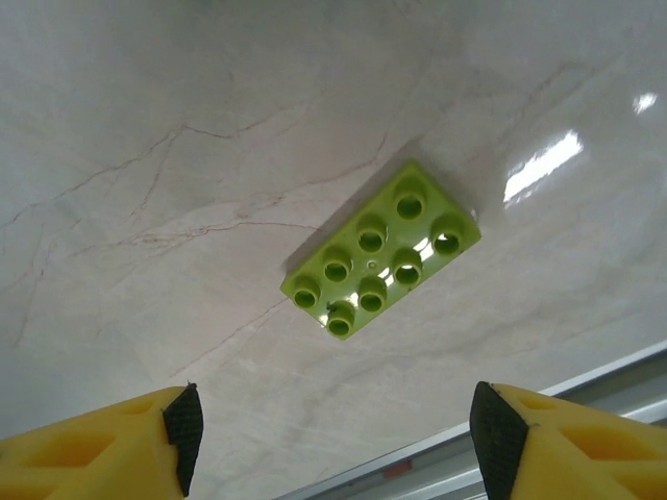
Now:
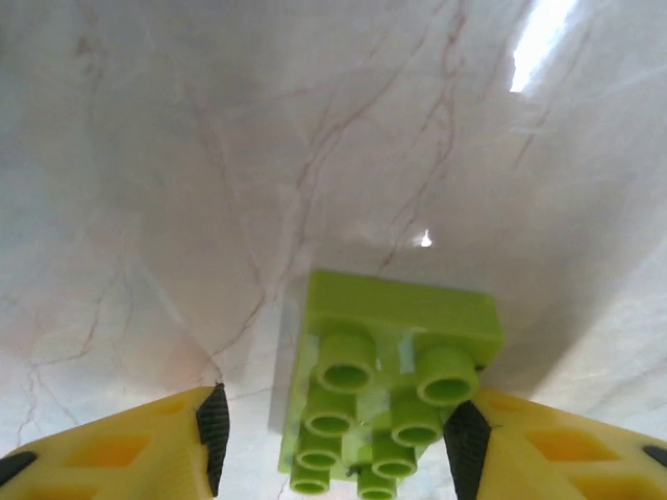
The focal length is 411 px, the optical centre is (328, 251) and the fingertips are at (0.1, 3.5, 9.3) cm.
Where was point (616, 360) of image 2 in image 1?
[505, 305]
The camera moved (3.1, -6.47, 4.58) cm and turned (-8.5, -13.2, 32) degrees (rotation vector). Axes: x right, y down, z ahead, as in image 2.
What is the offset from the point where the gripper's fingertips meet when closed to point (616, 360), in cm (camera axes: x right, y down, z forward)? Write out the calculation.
Same point in image 1: (505, 305)
Lens distortion: small
Corrected for the turn = (505, 305) rotated by (8.5, 13.2, -32) degrees = (614, 104)
Parallax in y = 104 − 360 = -256 px
Pixels from centre = 104 − 251 = -147 px
Depth = (focal length × move down − pixels from centre × move ahead) ÷ parallax = (411 × (-6.47) − (-147) × 4.58) ÷ (-256) = (-2659.17 − (-673.26)) ÷ (-256) = -1985.91 ÷ (-256) = 7.8 cm
Right of the camera = (x − centre x) × depth ÷ focal length = (616 − 328) × 7.8 ÷ 411 = 5.5 cm
Down from the camera = (y − centre y) × depth ÷ focal length = (360 − 251) × 7.8 ÷ 411 = 2.1 cm
Offset = (right, down, depth) − fingertips = (5.5, 2.1, 7.8) − (0.1, 3.5, 9.3) = (5.4, -1.4, -1.5) cm
Is that point where the fingertips would close? no
